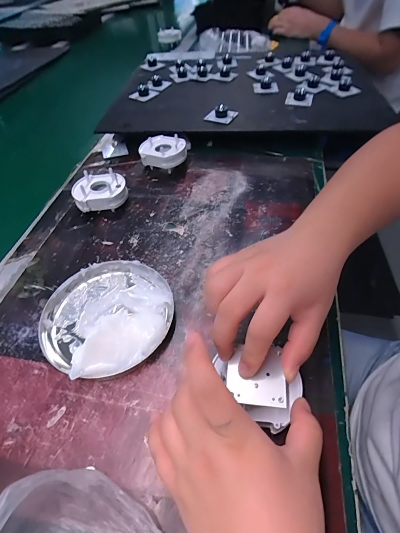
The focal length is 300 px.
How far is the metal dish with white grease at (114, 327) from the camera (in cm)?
30.1
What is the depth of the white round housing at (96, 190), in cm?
42.1
